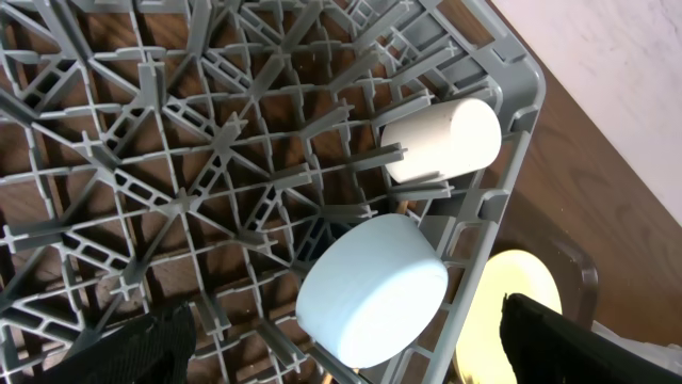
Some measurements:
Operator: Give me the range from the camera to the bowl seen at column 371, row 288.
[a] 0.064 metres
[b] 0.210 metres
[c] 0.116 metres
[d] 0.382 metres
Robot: [b] 0.210 metres
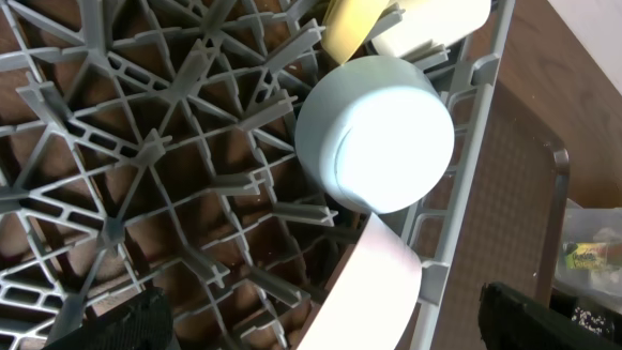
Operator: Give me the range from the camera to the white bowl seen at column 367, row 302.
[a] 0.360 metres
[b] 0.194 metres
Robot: [b] 0.194 metres
